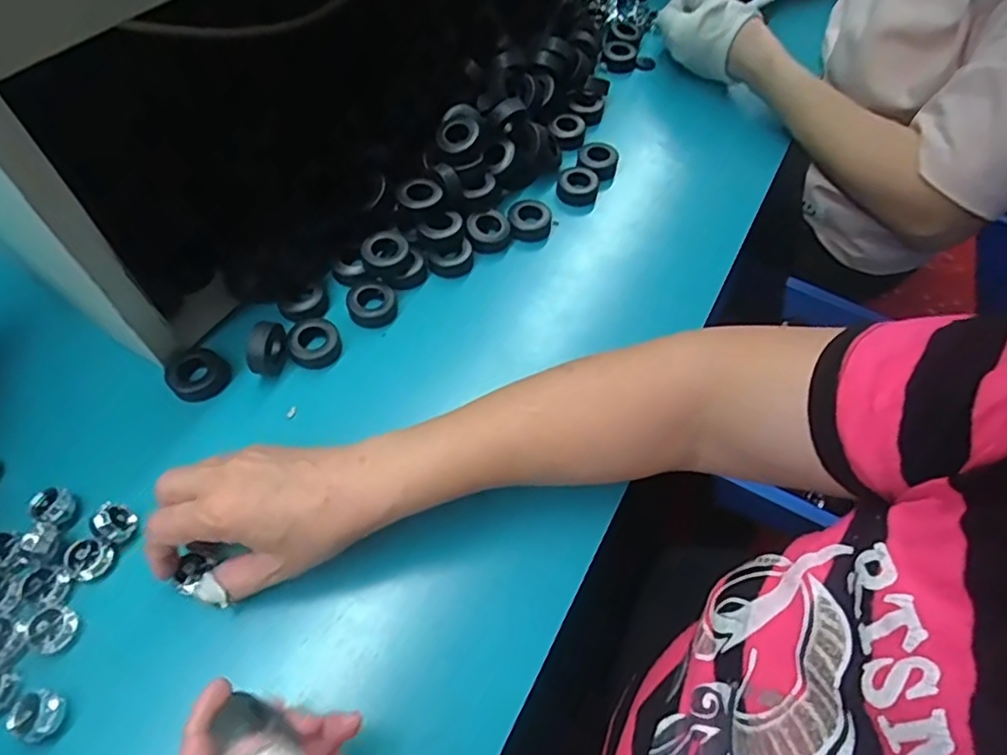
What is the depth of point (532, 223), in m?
0.524
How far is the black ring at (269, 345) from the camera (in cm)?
44.1
